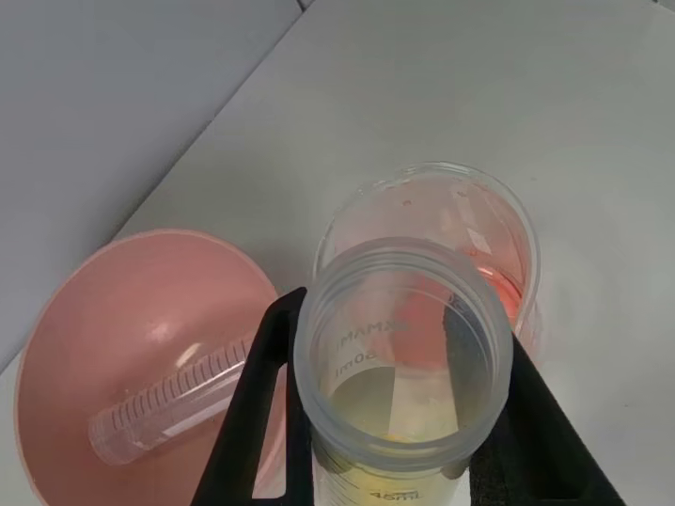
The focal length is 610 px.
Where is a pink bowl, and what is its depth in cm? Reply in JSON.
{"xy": [169, 292], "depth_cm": 32.5}
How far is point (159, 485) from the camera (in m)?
0.32
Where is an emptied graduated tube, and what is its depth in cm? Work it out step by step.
Location: (169, 407)
Edges: (165, 378), (192, 428)
Apparent size = √((192 - 165)² + (428 - 378)²) = 57 px
True size ≈ 2.9 cm
Distance = focal length · true size / apparent size = 610 · 2.9 / 57 = 31.0 cm
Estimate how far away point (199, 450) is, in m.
0.34
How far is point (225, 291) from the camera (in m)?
0.31
